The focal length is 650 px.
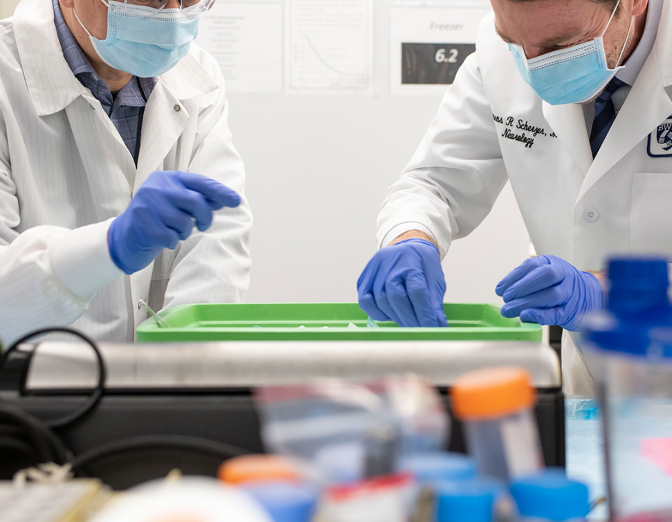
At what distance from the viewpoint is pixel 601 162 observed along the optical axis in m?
1.23

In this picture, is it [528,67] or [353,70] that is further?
[353,70]

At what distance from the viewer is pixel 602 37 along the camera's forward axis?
111 cm

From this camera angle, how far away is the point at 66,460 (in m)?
0.49

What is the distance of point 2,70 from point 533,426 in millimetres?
1152

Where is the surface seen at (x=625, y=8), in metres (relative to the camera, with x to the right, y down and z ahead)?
(0.52, -0.45, 1.14)

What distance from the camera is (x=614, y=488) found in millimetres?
385

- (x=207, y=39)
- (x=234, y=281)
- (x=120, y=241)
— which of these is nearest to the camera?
(x=120, y=241)

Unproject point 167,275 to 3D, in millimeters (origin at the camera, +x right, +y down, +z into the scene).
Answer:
(-363, 30, 1408)

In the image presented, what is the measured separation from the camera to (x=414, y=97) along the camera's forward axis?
81.9 inches

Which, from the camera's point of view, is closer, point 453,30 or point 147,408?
point 147,408

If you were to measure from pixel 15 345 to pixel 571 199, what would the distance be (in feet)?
3.62

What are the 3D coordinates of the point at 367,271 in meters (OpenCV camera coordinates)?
(0.06, 0.02, 1.18)

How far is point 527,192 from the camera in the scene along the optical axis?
1399 millimetres

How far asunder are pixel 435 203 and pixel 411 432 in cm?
108

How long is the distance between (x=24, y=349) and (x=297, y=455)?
0.94ft

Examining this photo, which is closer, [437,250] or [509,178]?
[437,250]

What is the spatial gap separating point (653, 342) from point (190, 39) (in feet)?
3.75

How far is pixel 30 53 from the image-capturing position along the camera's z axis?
1203 millimetres

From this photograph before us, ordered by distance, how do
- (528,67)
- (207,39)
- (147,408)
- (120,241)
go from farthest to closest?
(207,39) > (528,67) > (120,241) > (147,408)

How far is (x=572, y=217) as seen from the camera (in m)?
1.33

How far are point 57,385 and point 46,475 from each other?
74mm

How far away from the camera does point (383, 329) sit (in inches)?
28.3
